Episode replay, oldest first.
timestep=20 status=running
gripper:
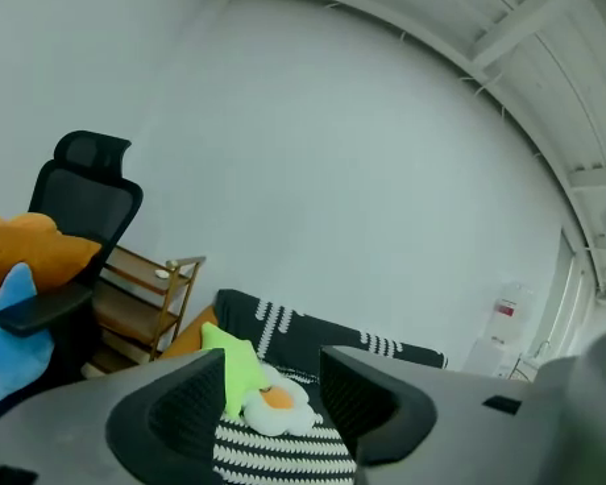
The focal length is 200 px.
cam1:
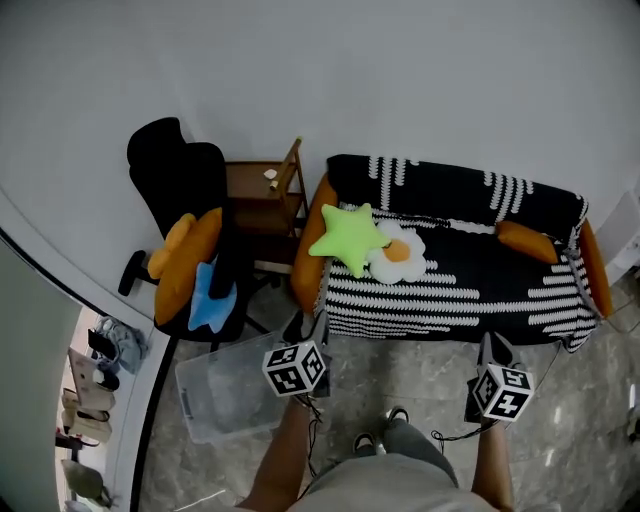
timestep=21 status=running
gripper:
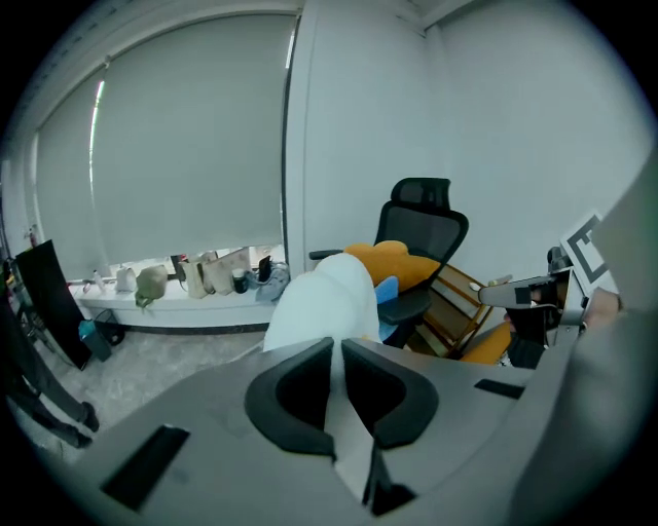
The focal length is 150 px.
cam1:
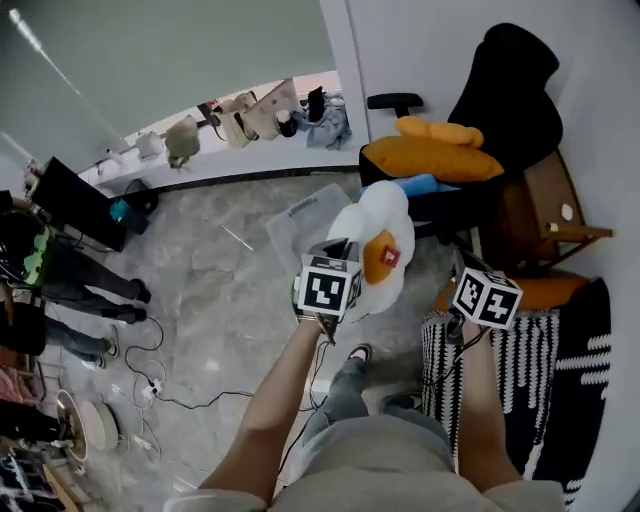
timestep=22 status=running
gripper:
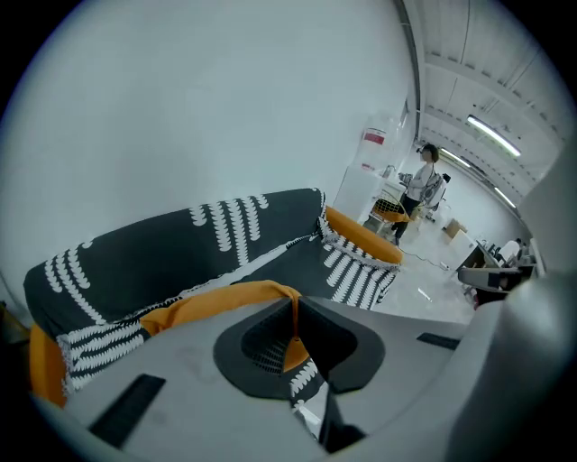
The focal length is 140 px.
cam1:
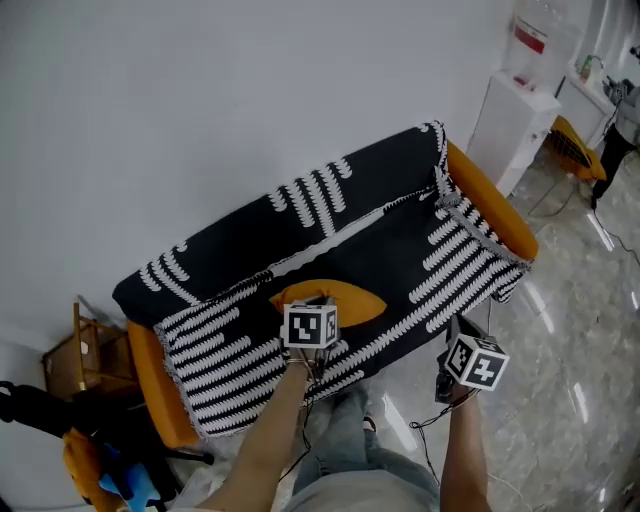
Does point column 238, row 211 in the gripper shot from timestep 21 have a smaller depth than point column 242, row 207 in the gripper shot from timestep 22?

No

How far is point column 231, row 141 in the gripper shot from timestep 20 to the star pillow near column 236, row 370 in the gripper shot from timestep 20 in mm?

1020 millimeters

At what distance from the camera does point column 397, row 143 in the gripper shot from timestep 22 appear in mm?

793 millimeters

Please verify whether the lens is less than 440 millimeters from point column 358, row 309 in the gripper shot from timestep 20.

No

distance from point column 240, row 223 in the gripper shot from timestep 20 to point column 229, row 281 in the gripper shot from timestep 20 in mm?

299 millimeters

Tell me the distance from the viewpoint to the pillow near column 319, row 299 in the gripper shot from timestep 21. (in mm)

112 millimeters

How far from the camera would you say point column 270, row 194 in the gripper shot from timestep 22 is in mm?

603 millimeters

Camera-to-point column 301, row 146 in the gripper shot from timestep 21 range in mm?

673 millimeters

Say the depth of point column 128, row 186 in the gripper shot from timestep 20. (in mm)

492 millimeters

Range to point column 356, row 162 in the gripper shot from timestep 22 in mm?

997 millimeters

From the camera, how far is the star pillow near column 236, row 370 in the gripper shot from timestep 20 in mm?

528 millimeters

